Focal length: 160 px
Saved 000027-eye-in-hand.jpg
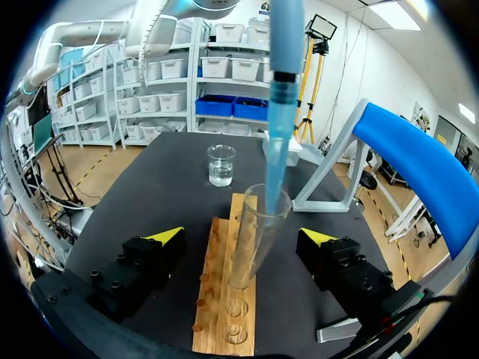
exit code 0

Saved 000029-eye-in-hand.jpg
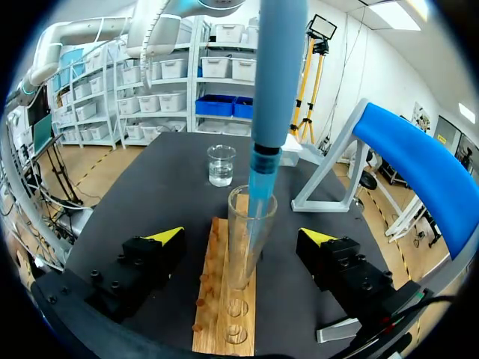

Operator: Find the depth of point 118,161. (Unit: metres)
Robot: 1.65m
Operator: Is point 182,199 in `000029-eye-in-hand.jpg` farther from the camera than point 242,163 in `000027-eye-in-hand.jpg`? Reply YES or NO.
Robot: NO
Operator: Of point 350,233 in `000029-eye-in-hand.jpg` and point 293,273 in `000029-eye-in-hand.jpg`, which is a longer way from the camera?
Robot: point 350,233 in `000029-eye-in-hand.jpg`
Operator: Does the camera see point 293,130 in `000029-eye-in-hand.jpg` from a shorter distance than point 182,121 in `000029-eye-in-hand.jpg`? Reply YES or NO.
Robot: YES
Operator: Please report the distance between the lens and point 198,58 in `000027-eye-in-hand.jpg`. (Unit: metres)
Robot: 1.32m
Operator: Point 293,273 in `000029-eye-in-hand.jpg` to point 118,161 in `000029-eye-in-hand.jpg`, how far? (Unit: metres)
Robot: 2.30m
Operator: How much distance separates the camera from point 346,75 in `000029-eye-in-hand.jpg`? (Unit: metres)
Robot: 1.69m
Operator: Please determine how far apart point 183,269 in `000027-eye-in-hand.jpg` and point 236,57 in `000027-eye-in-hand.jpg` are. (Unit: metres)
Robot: 2.18m
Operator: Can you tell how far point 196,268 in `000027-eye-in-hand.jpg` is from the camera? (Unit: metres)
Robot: 0.21m
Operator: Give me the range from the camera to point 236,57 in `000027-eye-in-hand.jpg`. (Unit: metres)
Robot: 1.62m
